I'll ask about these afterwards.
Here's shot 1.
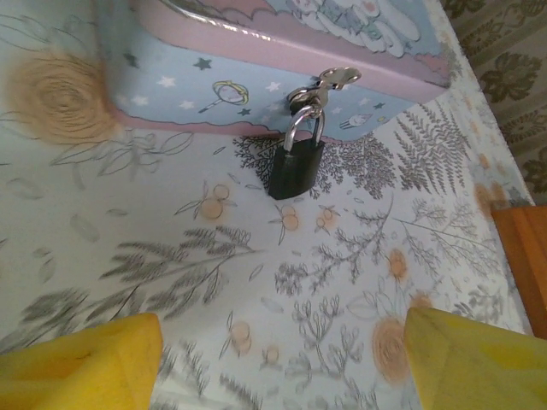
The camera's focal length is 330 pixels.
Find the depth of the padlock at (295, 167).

17.6 cm

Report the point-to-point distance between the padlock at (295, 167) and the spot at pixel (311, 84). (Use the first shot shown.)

4.3 cm

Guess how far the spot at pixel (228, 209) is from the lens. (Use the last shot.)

17.0 cm

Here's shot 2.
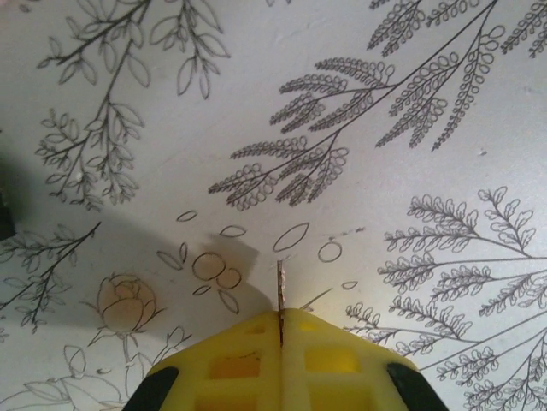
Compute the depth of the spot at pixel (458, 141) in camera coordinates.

8.0 cm

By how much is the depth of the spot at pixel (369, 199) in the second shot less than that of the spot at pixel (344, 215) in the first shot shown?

13.2 cm

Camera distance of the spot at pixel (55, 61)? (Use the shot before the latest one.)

14.4 cm

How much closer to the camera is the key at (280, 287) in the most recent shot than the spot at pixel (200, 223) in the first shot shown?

6.8 cm

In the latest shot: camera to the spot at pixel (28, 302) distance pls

9.0 cm

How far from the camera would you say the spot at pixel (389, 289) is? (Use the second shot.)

9.3 cm

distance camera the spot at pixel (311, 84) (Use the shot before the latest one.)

15.2 cm

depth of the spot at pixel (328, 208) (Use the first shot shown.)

21.0 cm

